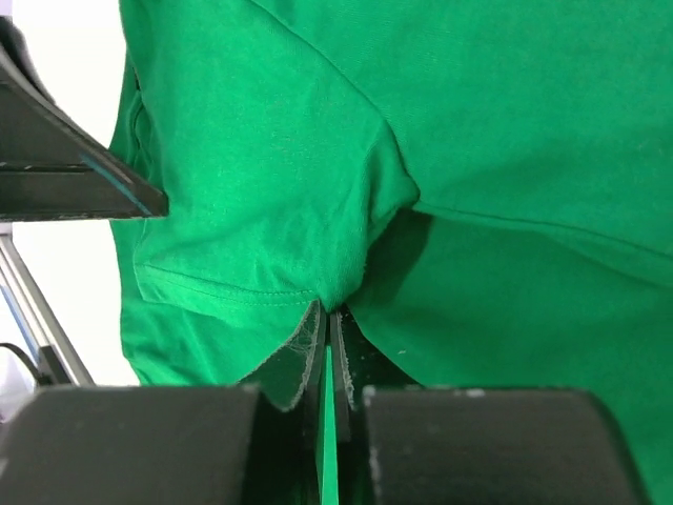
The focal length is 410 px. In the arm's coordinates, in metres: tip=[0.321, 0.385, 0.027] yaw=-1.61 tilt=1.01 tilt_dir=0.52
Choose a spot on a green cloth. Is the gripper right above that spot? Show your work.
Green cloth: at (447, 167)
Spot straight below the gripper: (346, 306)
Offset right in the picture ≈ 0.044 m
Offset up in the picture ≈ 0.047 m
Picture right, in the arm's axes = (cos(yaw), sin(yaw)) = (cos(-1.61), sin(-1.61)) = (-0.039, -0.999)
Picture up, in the arm's axes = (-sin(yaw), cos(yaw)) = (0.999, -0.039)
Move = offset right × picture right + offset up × picture up = 0.044 × (-0.039, -0.999) + 0.047 × (0.999, -0.039) = (0.045, -0.046) m
Target = tip + move = (0.321, 0.385) + (0.045, -0.046) = (0.366, 0.339) m
Distance to move = √(0.045² + (-0.046)²) = 0.064 m
Lined up (within 0.02 m)? 0.064 ≥ 0.02, so no
